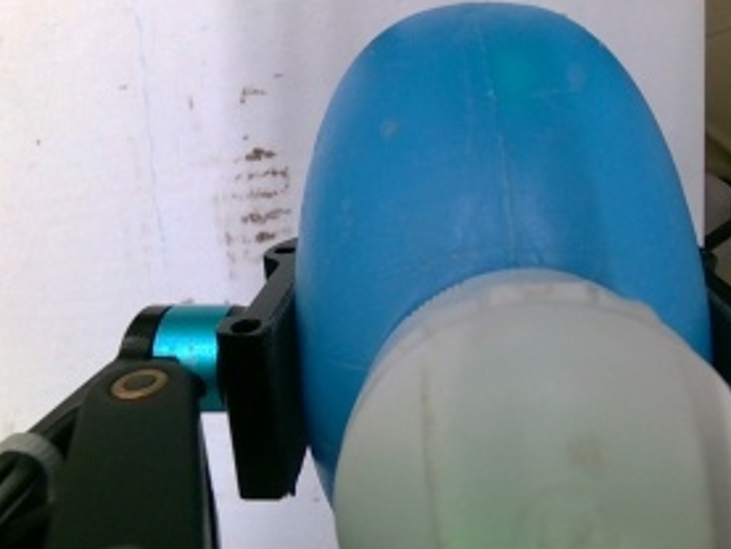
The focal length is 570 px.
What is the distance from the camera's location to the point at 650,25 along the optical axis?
0.276 meters

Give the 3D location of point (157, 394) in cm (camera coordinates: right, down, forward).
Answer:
(-2.6, 1.5, 7.5)

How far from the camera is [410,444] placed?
0.185ft

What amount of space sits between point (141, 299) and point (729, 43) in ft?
1.406

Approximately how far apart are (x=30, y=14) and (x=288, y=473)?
349mm

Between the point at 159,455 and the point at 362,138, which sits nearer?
the point at 159,455

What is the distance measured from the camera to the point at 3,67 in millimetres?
344

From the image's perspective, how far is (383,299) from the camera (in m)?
0.078

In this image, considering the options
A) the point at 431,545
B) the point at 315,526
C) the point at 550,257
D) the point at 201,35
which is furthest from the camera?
the point at 315,526

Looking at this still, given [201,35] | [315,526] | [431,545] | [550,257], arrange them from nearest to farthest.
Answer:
[431,545], [550,257], [201,35], [315,526]

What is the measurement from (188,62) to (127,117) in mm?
47

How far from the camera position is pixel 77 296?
0.358 metres

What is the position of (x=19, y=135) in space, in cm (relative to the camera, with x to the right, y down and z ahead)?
(-19.5, -7.9, 34.9)

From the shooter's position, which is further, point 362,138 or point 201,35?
point 201,35

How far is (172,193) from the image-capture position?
337 mm

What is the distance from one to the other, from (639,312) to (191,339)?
64 mm

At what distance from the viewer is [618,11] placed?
279 mm

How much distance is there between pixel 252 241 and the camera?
1.090 feet

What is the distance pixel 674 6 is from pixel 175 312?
11.64 inches

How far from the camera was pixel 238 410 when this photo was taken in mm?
85

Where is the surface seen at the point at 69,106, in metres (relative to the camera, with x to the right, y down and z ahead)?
(-0.165, -0.095, 0.341)

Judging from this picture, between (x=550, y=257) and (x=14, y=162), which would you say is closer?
(x=550, y=257)

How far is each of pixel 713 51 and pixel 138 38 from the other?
1.242 feet
